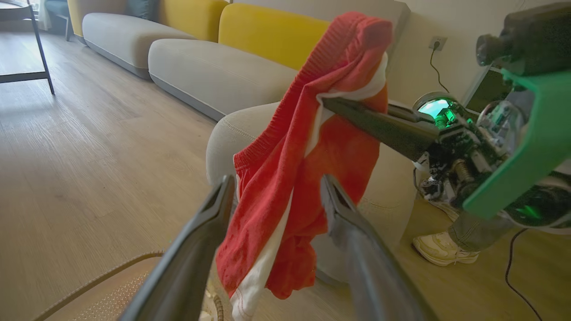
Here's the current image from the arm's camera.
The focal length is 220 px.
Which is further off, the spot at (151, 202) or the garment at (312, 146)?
the spot at (151, 202)
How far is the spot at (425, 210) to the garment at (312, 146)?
1094 millimeters
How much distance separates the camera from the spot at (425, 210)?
1003 millimeters
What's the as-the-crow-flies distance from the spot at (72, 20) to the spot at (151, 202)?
2665 millimeters
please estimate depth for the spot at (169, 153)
991 millimeters
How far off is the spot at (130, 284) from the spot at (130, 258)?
177 millimeters
